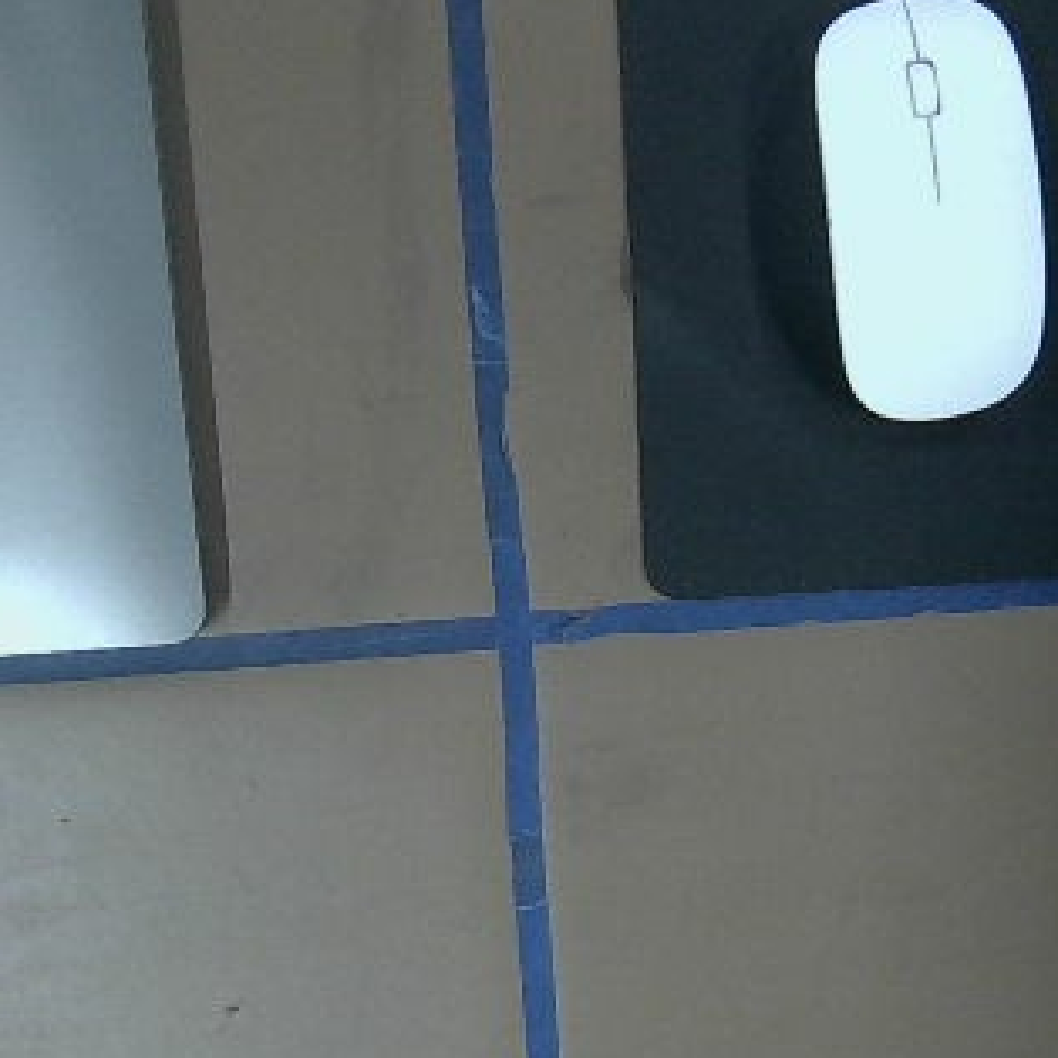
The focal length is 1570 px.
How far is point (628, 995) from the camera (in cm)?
48.5
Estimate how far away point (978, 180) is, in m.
0.423
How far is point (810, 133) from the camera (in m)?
0.442
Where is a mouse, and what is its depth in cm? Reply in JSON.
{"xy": [921, 99], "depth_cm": 42.0}
